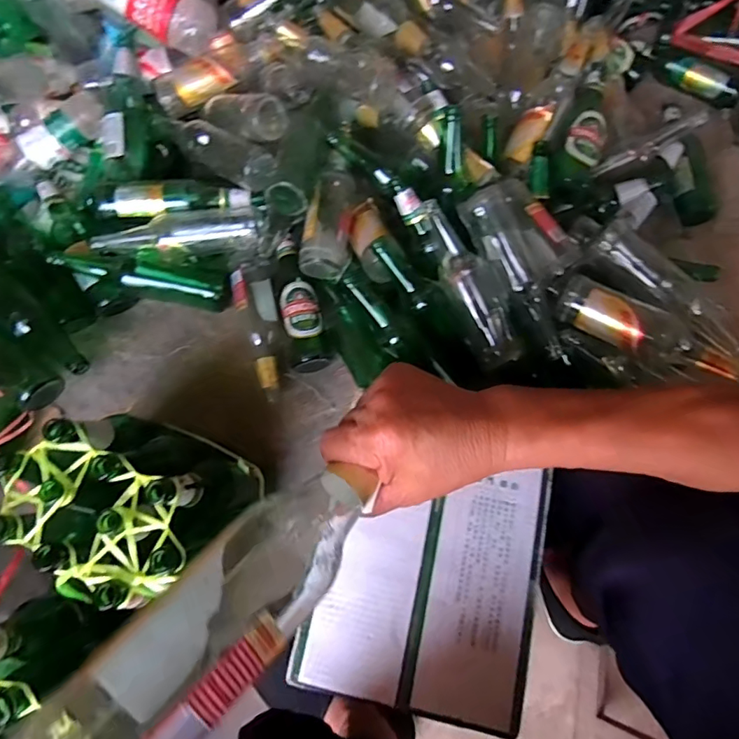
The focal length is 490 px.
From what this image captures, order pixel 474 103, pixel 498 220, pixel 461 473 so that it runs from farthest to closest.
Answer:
pixel 474 103
pixel 498 220
pixel 461 473

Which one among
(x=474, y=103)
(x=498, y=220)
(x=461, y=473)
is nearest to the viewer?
(x=461, y=473)

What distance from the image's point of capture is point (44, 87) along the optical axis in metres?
0.840

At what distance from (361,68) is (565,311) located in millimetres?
496

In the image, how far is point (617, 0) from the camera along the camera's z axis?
33.52 inches

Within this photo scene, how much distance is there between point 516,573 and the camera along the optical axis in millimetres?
483

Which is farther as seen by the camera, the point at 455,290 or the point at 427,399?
the point at 455,290

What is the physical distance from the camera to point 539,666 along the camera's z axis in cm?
70.2

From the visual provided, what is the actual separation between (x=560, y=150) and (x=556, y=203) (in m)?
0.083

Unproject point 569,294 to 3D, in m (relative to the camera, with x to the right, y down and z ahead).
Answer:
(0.283, -0.106, 0.678)

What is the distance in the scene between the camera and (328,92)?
2.619 feet

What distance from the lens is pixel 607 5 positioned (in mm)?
872

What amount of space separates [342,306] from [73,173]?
1.750 ft

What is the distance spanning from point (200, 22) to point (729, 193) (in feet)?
3.187

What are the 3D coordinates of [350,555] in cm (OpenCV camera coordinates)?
(-1.8, 18.5, 49.9)

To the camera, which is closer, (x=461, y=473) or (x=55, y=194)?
(x=461, y=473)

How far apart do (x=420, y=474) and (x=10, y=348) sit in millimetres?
690

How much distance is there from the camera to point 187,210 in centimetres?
77.3

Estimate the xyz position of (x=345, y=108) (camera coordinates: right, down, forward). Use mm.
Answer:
(-39, -438, 809)

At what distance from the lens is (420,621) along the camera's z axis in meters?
0.477

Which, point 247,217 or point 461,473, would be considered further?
point 247,217

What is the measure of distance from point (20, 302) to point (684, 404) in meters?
0.842

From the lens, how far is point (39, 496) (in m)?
0.525
